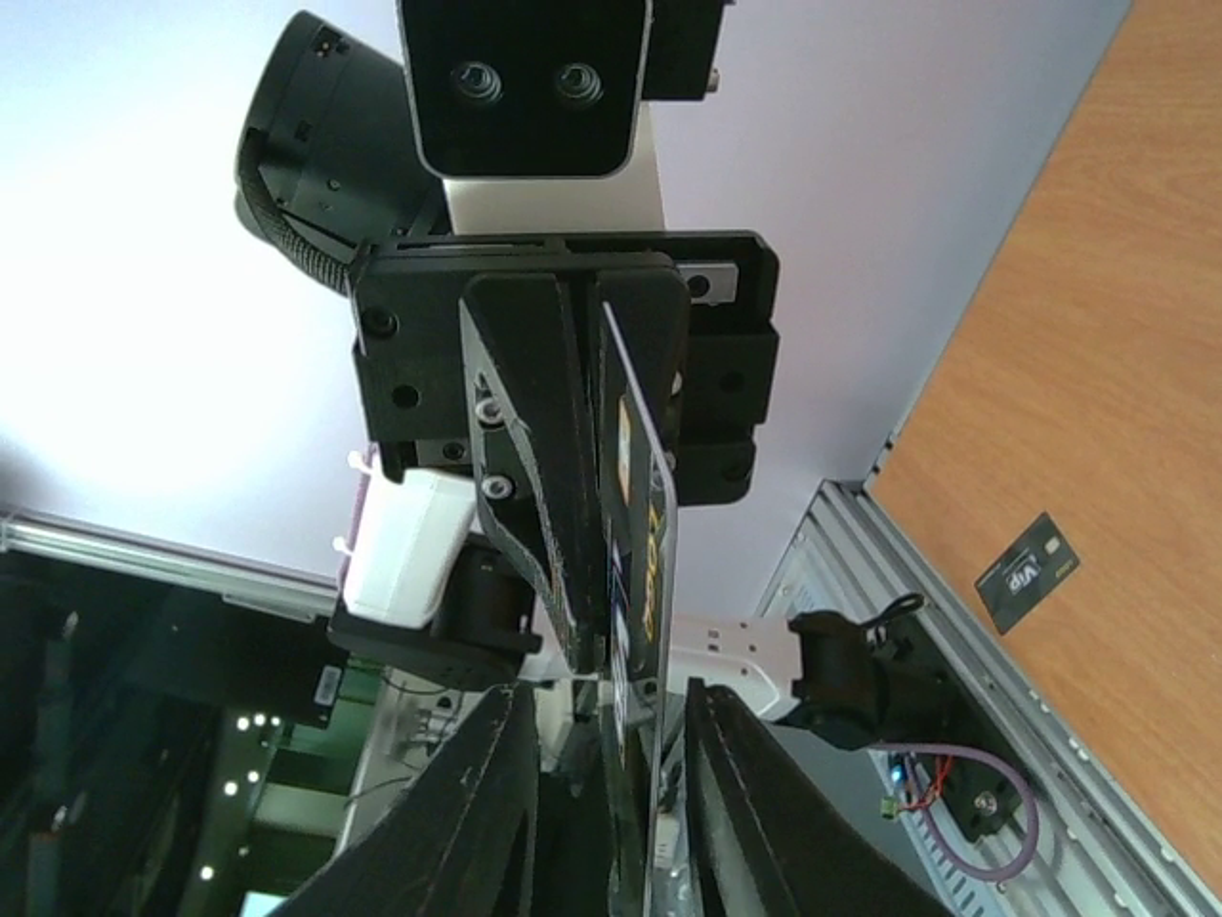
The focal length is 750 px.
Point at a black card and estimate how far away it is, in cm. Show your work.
Location: (1041, 558)
Edges: (987, 608), (1062, 537)
Span in pixels = √((1062 − 987)² + (608 − 537)²) = 103 px
Actual span ≈ 7.9 cm
Distance = focal length × actual span ÷ span in pixels = 750 × 7.9 ÷ 103 = 57.5 cm
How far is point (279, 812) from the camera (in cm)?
413.3
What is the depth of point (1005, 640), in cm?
55.4
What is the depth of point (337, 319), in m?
0.72
